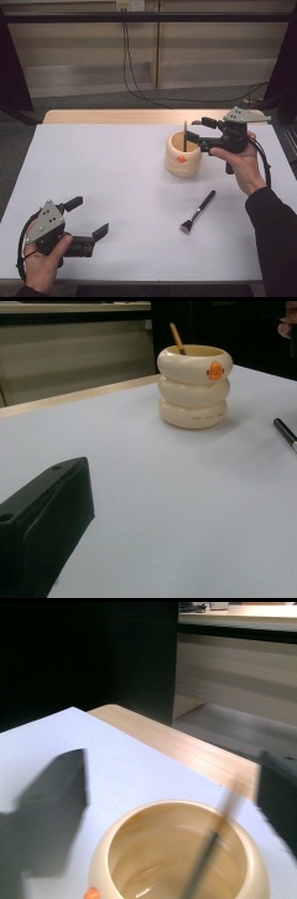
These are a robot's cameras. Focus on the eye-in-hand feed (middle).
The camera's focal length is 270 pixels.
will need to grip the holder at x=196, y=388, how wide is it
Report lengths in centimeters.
~9.5 cm.
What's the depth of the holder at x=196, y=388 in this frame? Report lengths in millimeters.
~343 mm.
